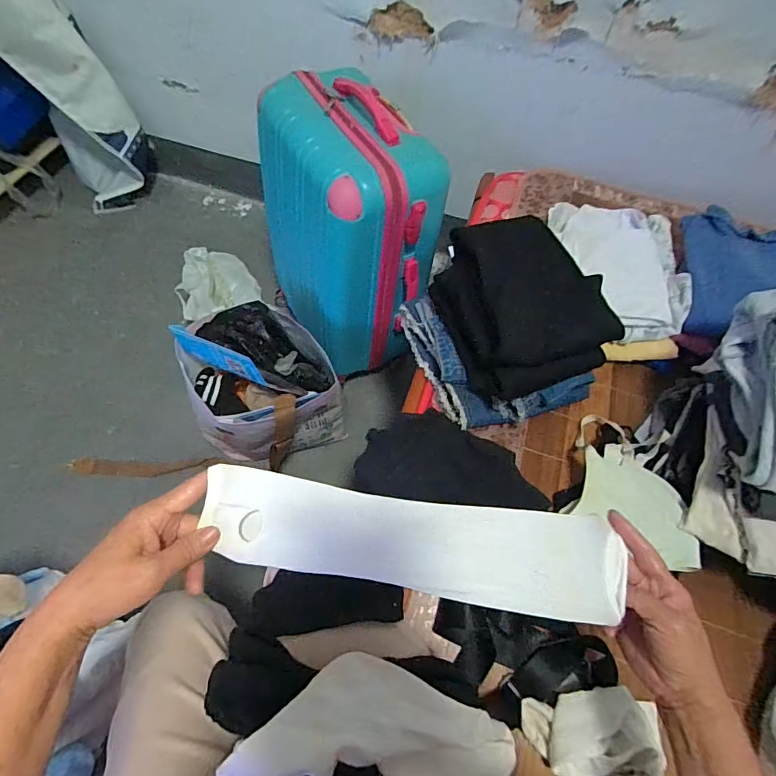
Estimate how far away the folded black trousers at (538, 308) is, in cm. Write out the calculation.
Edges: (483, 223), (556, 384)
True size ≈ 26.1 cm
Size in pixels = √((556 − 483)² + (384 − 223)²) = 177 px
Focal length ≈ 450 px
Depth = focal length × true size / size in pixels = 450 × 26.1 / 177 = 66.4 cm
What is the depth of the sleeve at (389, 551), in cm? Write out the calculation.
Edges: (199, 514), (626, 575)
True size ≈ 36.6 cm
Size in pixels = √((626 − 199)² + (575 − 514)²) = 431 px
Depth = focal length × true size / size in pixels = 450 × 36.6 / 431 = 38.2 cm
